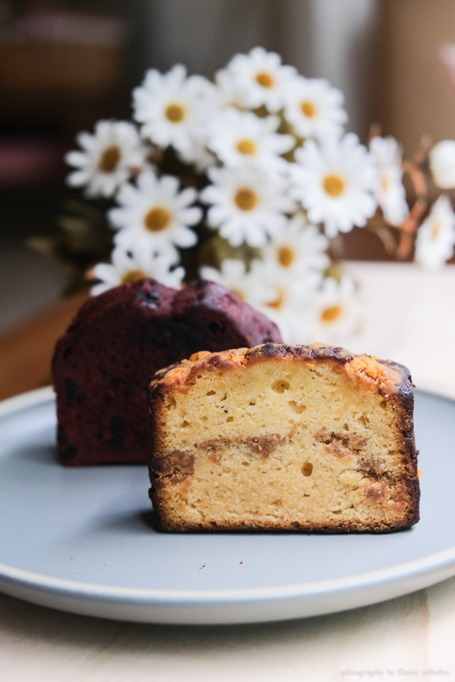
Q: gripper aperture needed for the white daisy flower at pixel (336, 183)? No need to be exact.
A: about 4cm
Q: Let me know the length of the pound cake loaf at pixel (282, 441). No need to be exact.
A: about 8cm
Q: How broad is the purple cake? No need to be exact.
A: about 7cm
